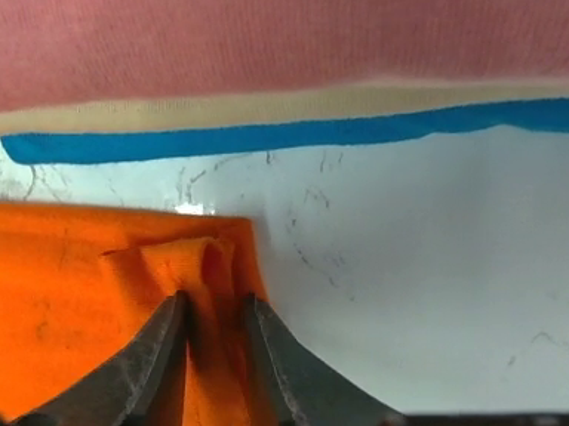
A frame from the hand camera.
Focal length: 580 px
farther-by the surface at (368, 277) vs the surface at (338, 93) (centimeters) = 4.7
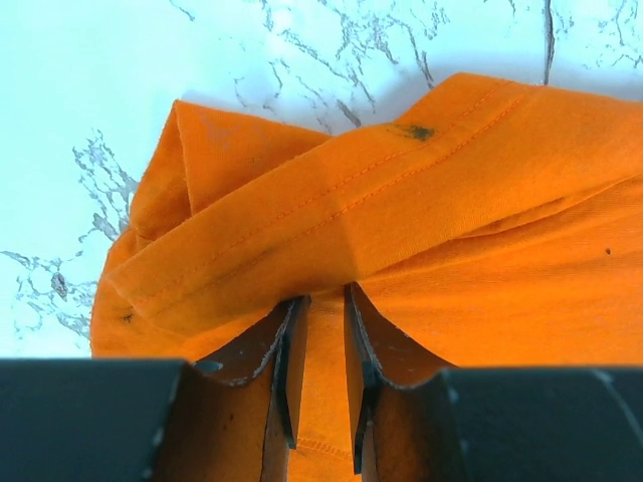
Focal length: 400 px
farther-by the surface at (570, 300) vs the surface at (428, 170) (centimeters) = 3.6
